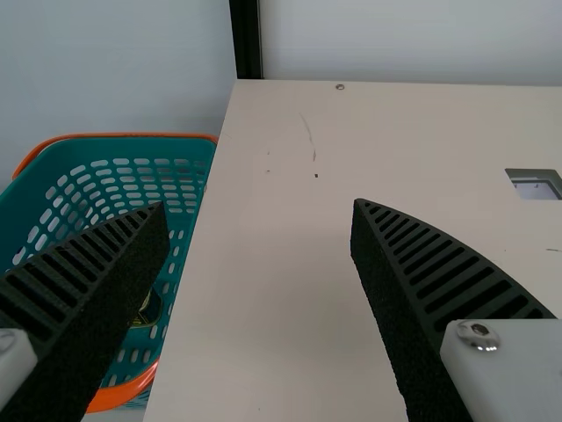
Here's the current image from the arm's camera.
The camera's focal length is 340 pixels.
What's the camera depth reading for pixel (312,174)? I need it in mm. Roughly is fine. 409
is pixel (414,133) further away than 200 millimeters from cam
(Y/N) Y
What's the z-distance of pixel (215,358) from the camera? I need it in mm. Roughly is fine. 272
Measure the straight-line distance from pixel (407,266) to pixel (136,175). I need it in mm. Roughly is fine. 570
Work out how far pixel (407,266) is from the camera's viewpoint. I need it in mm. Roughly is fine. 93
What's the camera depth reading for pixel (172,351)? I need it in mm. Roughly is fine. 276
